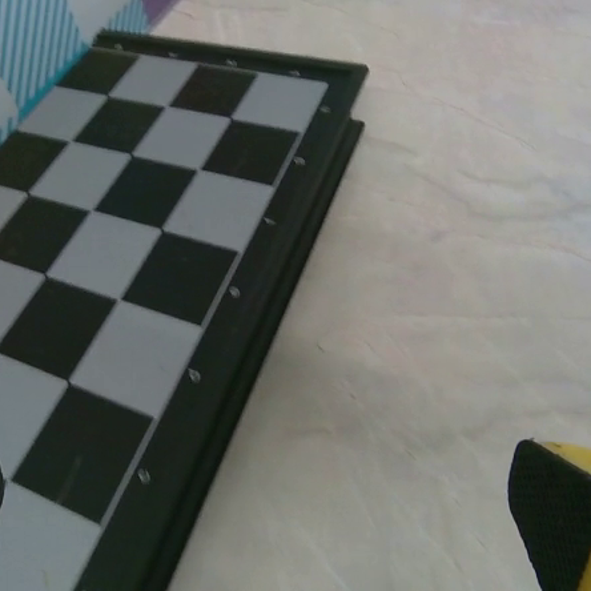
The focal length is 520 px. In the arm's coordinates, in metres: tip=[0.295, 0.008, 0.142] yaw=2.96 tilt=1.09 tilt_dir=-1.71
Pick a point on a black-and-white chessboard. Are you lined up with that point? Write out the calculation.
Black-and-white chessboard: pixel (87, 258)
Where the gripper would land if it went straight down: (282, 566)
Offset right in the picture ≈ -0.083 m
Offset up in the picture ≈ 0.119 m
Picture right, in the arm's axes = (cos(yaw), sin(yaw)) = (cos(2.96), sin(2.96)) = (-0.984, 0.181)
Picture up, in the arm's axes = (-sin(yaw), cos(yaw)) = (-0.181, -0.984)
Move = offset right × picture right + offset up × picture up = -0.083 × (-0.984, 0.181) + 0.119 × (-0.181, -0.984) = (0.060, -0.132) m
Goal = tip + move = (0.295, 0.008) + (0.060, -0.132) = (0.355, -0.124) m
Length of the move = √(0.060² + (-0.132)²) = 0.145 m
Lined up (within 0.02 m)? 0.145 ≥ 0.02, so no
